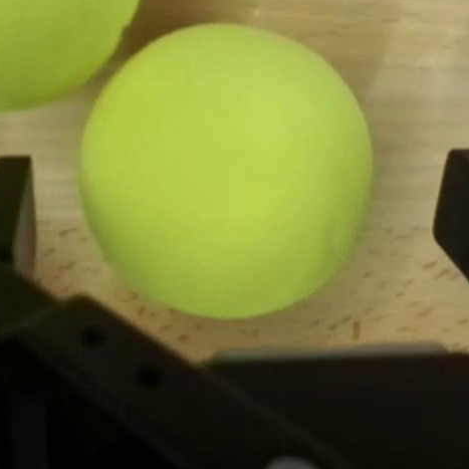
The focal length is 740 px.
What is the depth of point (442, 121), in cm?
16.8
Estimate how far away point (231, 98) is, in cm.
13.3
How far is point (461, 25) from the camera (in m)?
0.162
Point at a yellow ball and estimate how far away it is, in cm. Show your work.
Position in the image: (226, 171)
Edge pixels: (81, 148), (369, 194)
Size in pixels = √((369 − 81)² + (194 − 148)²) = 292 px
True size ≈ 5.5 cm
Depth = focal length × true size ÷ size in pixels = 740 × 5.5 ÷ 292 = 13.9 cm
